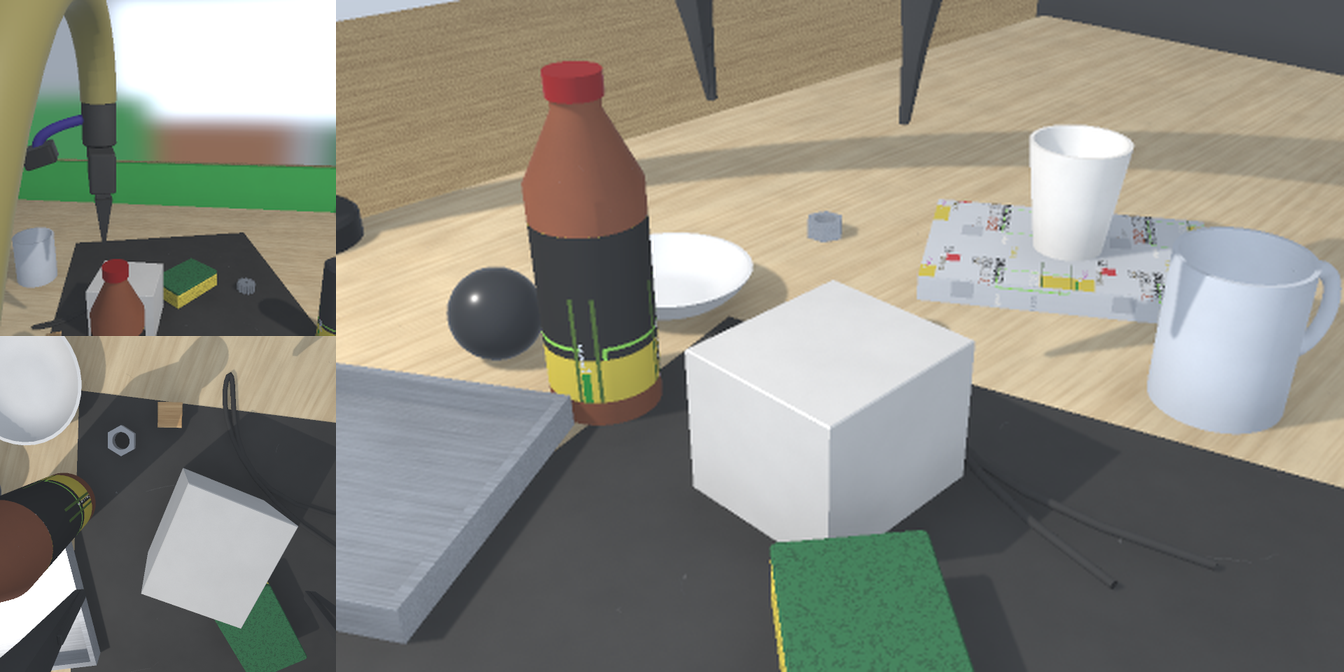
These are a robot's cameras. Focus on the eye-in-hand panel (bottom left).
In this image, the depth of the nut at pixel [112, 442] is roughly 10.6 inches.
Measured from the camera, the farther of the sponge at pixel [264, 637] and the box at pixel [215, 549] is the sponge.
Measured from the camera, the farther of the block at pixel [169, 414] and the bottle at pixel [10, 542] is the block.
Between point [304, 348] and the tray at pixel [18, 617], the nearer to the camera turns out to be point [304, 348].
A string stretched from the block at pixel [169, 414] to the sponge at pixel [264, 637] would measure 10.2 inches.
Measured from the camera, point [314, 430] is 10.9 inches away.
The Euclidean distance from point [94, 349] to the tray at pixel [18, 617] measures 12.4 inches.
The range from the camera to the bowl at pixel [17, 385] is 10.3 inches.
